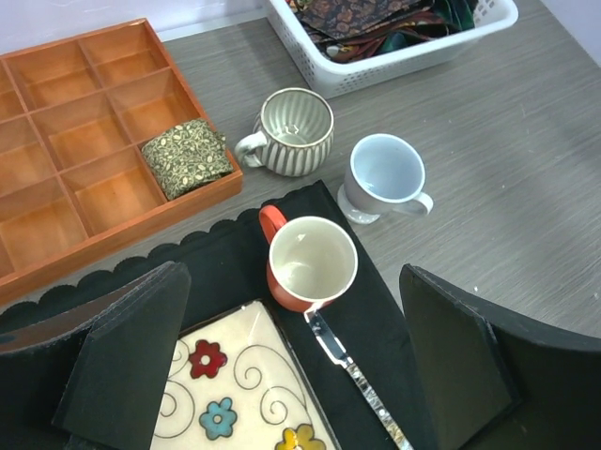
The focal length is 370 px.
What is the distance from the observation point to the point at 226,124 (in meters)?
0.494

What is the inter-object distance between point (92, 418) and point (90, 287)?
35.4 centimetres

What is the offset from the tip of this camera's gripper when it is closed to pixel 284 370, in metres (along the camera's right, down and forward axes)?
(-0.015, 0.130, 0.229)

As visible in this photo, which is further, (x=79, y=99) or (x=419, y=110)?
(x=419, y=110)

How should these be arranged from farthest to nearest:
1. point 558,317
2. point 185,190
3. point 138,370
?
point 558,317
point 185,190
point 138,370

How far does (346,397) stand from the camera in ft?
1.277

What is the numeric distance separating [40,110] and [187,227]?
0.205 m

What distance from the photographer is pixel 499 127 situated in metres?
0.587

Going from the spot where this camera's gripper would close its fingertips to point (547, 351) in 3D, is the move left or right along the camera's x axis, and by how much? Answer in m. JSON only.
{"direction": "right", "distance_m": 0.046}

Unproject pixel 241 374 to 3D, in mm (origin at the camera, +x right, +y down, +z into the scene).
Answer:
(-60, 150, 372)

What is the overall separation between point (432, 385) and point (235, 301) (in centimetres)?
31.2

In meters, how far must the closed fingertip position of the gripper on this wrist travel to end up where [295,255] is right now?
0.262

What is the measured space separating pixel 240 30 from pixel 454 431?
596 mm

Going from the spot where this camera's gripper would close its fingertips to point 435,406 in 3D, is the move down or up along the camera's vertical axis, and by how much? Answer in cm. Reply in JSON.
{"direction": "down", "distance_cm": 3.7}

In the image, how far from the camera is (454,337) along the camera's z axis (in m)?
0.099

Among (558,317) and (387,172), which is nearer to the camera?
(387,172)

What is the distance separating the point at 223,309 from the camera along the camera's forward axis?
0.398m

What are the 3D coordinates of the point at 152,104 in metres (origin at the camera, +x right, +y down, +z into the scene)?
(-0.195, -0.161, 0.480)

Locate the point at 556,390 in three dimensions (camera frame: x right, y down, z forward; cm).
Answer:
(4.2, 2.7, 6.0)

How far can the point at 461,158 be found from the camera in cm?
54.9

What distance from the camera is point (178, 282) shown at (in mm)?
139

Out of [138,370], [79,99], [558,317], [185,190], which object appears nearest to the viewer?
[138,370]

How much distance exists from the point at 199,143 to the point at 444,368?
350 millimetres

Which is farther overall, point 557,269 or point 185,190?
point 557,269

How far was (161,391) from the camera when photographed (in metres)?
0.122

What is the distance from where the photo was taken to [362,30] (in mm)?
524

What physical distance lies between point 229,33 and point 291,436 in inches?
21.39
